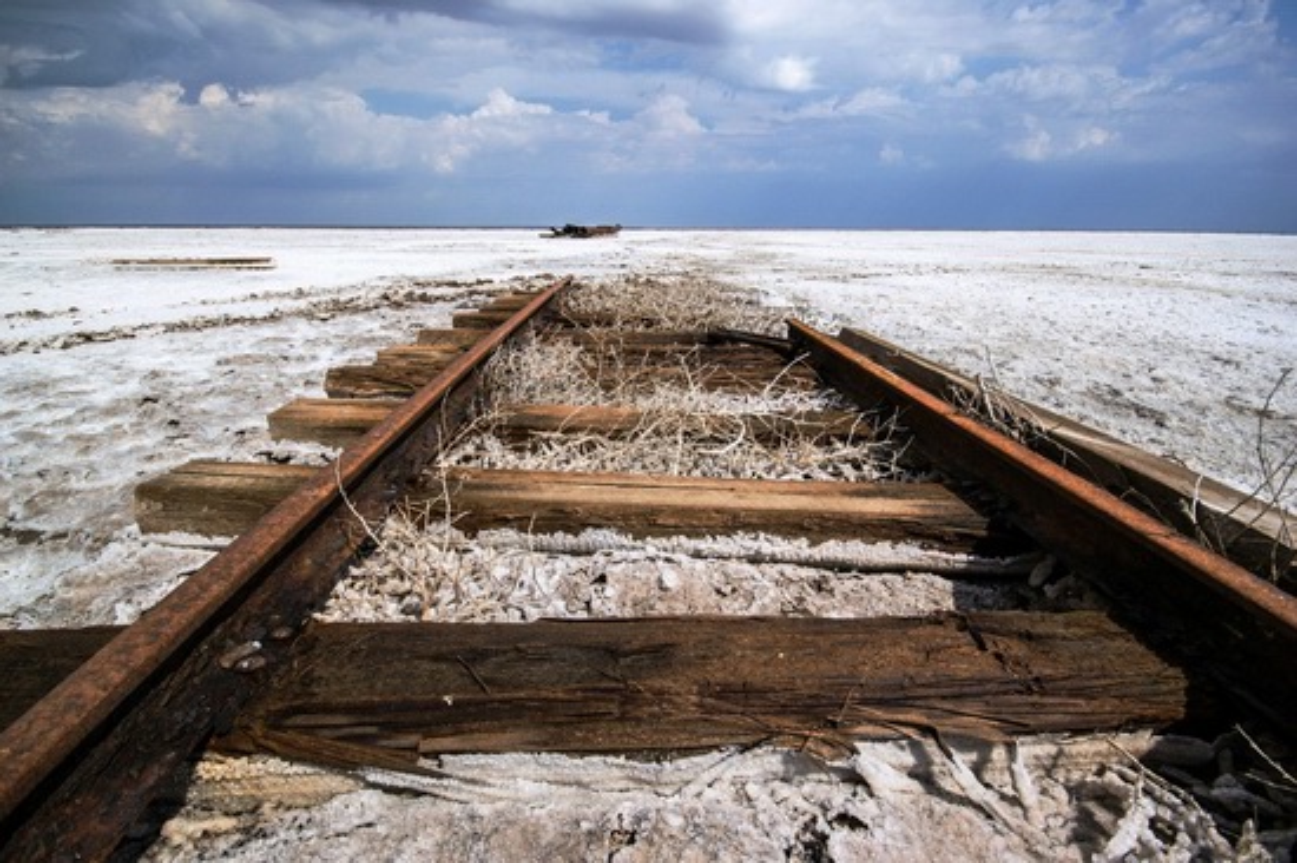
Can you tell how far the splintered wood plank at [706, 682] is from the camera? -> The splintered wood plank at [706, 682] appears at a camera distance of 124.7 centimetres.
